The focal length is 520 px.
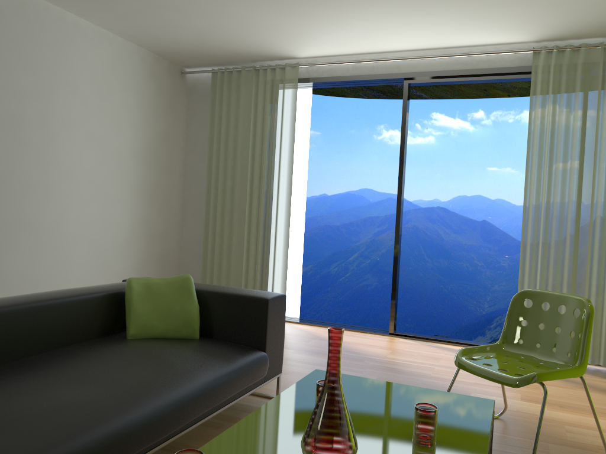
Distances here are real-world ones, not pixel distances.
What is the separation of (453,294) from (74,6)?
8.76 m

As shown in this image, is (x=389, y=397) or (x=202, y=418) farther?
(x=202, y=418)

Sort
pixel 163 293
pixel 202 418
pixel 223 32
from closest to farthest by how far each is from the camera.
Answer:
pixel 202 418 < pixel 163 293 < pixel 223 32

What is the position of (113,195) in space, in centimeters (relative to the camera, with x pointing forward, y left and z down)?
(487, 175, -29)

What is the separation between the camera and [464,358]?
2.59 m

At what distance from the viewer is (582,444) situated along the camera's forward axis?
2.65m

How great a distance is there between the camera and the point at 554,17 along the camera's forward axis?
3.83 metres

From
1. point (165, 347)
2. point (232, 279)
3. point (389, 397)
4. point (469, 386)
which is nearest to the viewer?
point (389, 397)

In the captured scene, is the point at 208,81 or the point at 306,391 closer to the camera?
the point at 306,391

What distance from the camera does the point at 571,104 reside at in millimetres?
4286

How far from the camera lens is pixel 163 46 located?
5.04 meters

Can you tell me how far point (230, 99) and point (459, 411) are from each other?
4.26 m

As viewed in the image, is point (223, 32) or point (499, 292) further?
point (499, 292)

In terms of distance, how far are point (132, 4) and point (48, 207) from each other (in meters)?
1.73

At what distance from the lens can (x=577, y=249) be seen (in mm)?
4241

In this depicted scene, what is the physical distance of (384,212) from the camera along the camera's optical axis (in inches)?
437

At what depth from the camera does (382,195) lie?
437 inches

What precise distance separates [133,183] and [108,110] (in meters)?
0.74

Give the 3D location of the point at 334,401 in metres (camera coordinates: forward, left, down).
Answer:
(1.51, -0.09, 0.50)

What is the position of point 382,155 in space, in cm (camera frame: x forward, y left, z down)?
(1108, -168, -151)

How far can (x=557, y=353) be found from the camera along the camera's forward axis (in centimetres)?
259

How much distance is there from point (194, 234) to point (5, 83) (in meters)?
2.48

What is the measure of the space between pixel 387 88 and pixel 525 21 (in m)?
7.25
